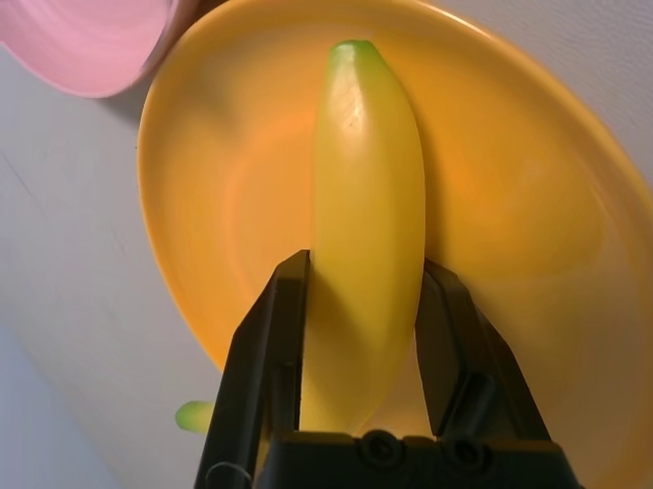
please estimate depth for pixel (104, 288)
Report lengths in centimetres. Round it.

It's roughly 29 cm from the lens.

Looking at this photo, what's the depth of pixel (68, 280) (centimetres)? Round it.

Estimated at 32 cm.

So which is further, pixel (334, 312) or pixel (476, 357)?

I'd go with pixel (334, 312).

Along the viewing direction, how far away is the curved yellow toy banana at (362, 234) (centimetres)? Round it.

Around 10 cm.

